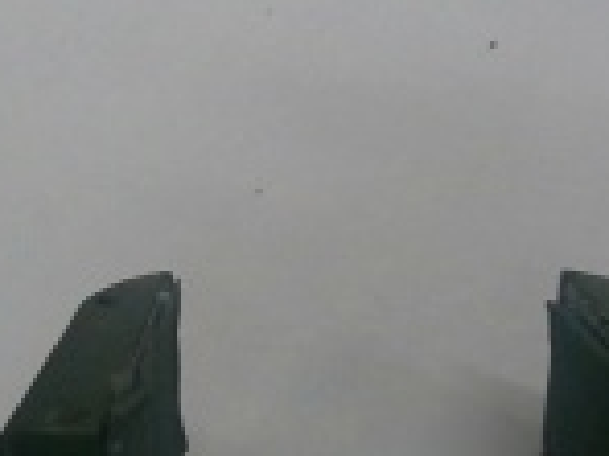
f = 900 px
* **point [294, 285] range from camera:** 5.2 inches
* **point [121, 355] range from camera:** 3.2 inches
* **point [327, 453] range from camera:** 4.6 inches
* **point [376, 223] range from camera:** 5.4 inches
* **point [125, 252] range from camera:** 5.5 inches
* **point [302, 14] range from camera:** 6.6 inches
